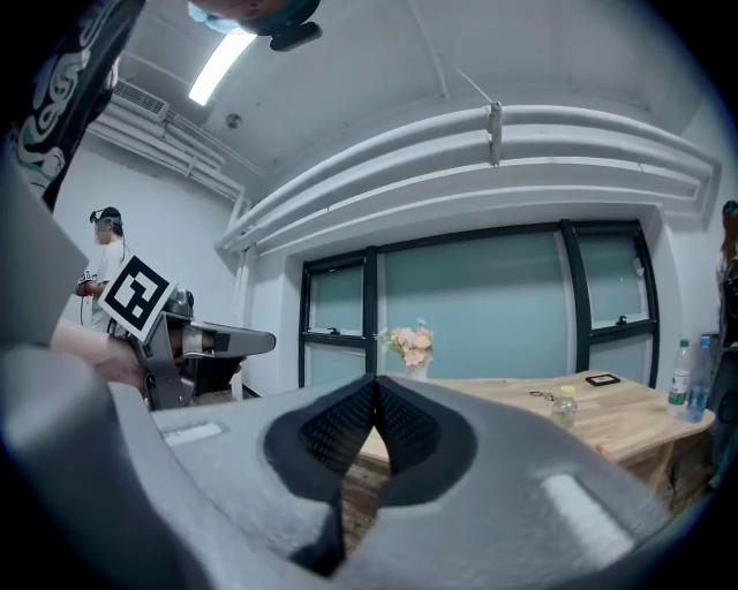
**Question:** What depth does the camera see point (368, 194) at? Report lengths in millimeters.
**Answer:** Approx. 1303mm

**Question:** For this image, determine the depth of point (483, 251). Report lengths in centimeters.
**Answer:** Approx. 127.5cm

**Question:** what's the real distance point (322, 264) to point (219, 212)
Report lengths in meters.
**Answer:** Approx. 1.907m

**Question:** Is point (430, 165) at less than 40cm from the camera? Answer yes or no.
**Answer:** No

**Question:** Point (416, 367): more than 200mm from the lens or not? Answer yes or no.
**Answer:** Yes

